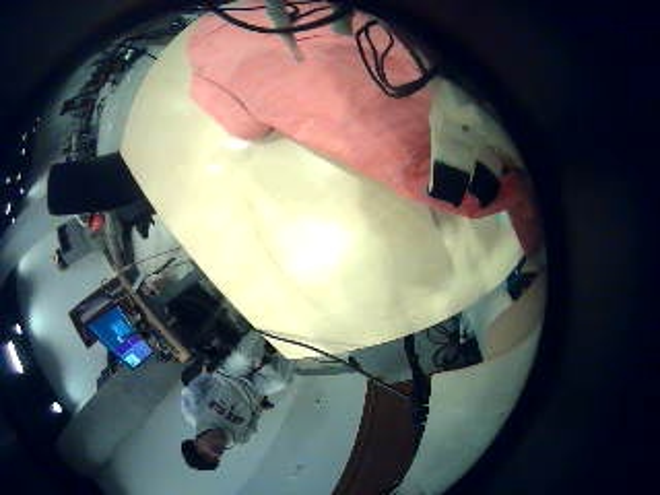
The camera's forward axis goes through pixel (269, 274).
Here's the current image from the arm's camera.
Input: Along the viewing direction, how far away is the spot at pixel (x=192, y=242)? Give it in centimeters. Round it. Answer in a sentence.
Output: In this image, the depth of the spot at pixel (x=192, y=242) is roughly 28 cm.
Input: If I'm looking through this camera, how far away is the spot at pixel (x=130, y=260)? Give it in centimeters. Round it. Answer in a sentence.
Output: The distance from the camera to the spot at pixel (x=130, y=260) is 279 cm.
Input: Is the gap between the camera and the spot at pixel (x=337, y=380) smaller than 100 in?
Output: Yes.
